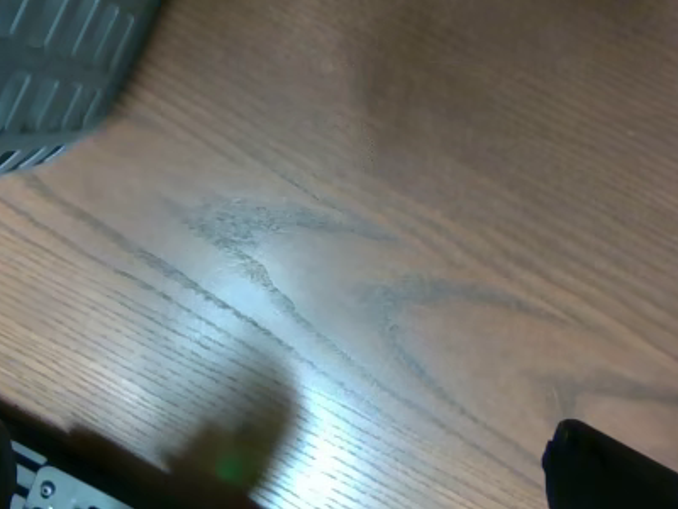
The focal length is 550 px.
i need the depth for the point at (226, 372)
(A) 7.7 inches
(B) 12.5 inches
B
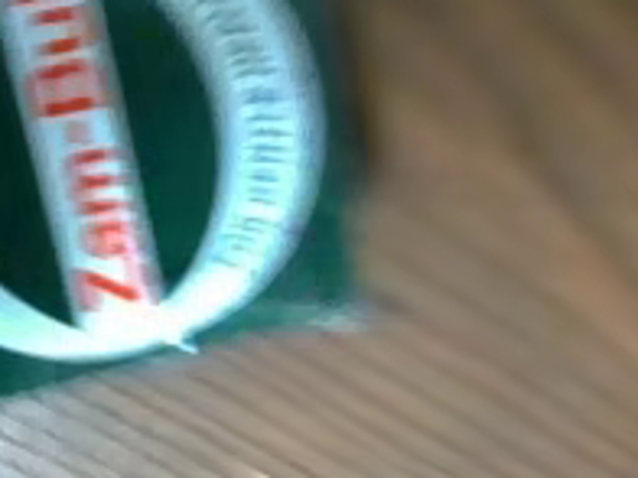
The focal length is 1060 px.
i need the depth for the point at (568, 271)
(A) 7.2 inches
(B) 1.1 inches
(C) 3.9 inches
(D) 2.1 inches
A
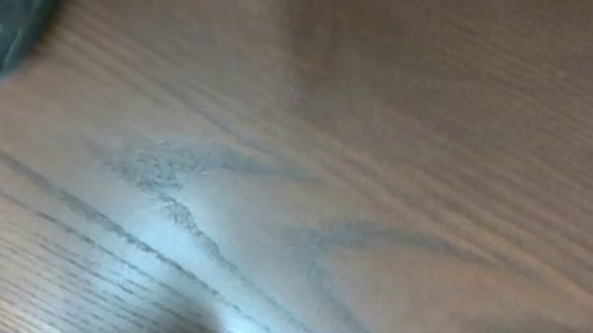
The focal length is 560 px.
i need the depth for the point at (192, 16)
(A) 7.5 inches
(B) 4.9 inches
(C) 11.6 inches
C
